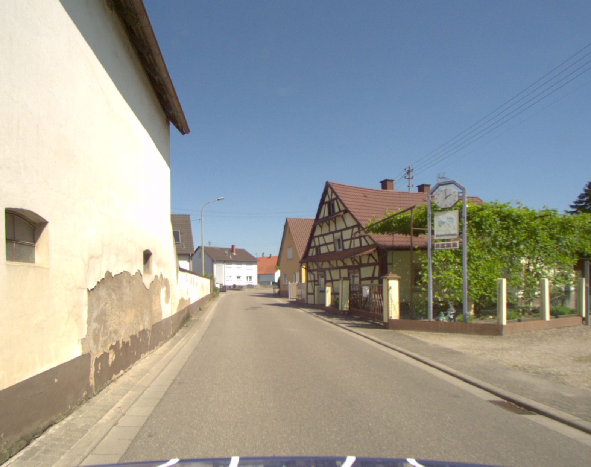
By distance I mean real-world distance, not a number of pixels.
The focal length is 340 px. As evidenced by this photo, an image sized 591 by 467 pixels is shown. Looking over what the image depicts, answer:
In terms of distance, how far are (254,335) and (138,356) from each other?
16.4 feet

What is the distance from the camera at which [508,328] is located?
9812 mm

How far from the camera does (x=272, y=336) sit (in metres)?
9.97

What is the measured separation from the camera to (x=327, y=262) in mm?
21153

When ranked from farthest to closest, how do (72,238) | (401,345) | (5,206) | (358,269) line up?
1. (358,269)
2. (401,345)
3. (72,238)
4. (5,206)

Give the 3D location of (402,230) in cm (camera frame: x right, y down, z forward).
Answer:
(421, 1, 1541)

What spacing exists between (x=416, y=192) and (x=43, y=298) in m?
23.1

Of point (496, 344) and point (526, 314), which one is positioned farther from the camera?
point (526, 314)

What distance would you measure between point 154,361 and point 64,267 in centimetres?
384

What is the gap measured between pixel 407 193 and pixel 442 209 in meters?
12.9

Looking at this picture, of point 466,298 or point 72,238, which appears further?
point 466,298

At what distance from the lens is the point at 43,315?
9.46 feet

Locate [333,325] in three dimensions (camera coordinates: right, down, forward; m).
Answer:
(1.34, 3.54, 13.10)

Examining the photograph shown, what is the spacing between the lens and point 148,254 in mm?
6595

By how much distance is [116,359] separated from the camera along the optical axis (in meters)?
4.61

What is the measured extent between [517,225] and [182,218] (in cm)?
3209

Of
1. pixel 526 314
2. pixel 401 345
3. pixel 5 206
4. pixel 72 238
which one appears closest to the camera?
pixel 5 206

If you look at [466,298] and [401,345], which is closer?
[401,345]

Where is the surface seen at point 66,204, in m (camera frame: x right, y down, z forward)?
(-2.58, -0.35, 3.54)

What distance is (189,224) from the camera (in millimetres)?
37745

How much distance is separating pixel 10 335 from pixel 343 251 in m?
18.0

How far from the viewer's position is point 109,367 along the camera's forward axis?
4340 mm

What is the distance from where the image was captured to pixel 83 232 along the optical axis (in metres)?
3.90
